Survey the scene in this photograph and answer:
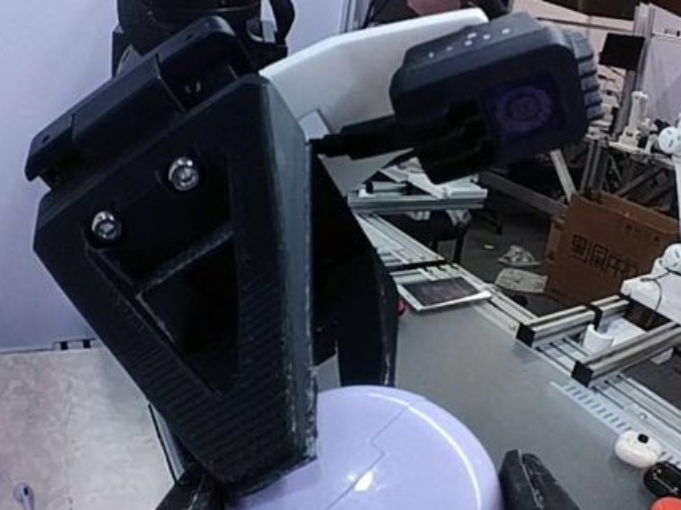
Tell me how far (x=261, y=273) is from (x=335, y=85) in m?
0.079

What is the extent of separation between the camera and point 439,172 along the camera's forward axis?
0.153 m

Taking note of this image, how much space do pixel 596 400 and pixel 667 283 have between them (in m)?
0.288

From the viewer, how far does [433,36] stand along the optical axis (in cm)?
14.6

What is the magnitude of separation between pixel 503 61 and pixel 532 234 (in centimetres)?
340.5

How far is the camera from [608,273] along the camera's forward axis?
8.145ft

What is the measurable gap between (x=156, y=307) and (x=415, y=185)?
1347 mm

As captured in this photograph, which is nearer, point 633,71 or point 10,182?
point 10,182

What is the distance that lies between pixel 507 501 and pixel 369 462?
0.080 ft

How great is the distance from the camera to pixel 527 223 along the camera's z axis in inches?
136.71

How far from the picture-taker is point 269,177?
9.9 centimetres

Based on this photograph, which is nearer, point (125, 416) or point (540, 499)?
point (540, 499)

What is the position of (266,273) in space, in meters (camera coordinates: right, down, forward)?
(-0.012, 0.003, 0.092)

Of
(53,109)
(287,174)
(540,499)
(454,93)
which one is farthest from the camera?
(53,109)

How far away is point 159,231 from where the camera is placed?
11.1cm

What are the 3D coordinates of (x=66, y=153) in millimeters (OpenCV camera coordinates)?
(-65, -23, 121)

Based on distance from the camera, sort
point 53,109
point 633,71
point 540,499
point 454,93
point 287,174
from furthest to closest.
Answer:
point 633,71
point 53,109
point 454,93
point 287,174
point 540,499

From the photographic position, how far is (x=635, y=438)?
544 mm

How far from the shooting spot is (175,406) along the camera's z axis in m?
0.088

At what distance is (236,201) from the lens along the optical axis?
99 mm

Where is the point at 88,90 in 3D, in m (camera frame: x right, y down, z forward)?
(-0.295, -0.187, 0.598)

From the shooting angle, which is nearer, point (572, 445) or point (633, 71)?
point (572, 445)
